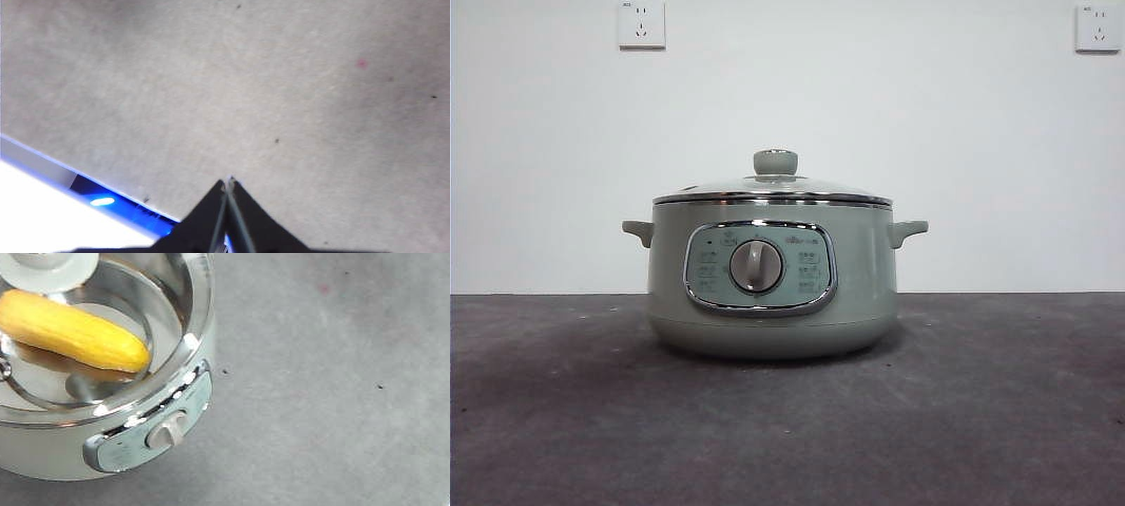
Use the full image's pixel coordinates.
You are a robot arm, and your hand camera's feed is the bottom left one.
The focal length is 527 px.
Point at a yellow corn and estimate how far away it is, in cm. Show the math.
Position in the image: (70, 330)
Opposite edges: (64, 356), (80, 308)
Size in pixels = √((80 - 64)² + (356 - 308)²) = 51 px
Physical size ≈ 4.2 cm
Depth = focal length × physical size / size in pixels = 527 × 4.2 / 51 = 43.4 cm
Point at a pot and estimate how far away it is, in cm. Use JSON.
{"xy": [43, 445], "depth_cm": 38.1}
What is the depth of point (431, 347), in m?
0.598
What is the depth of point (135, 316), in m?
0.524
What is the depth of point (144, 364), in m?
0.464
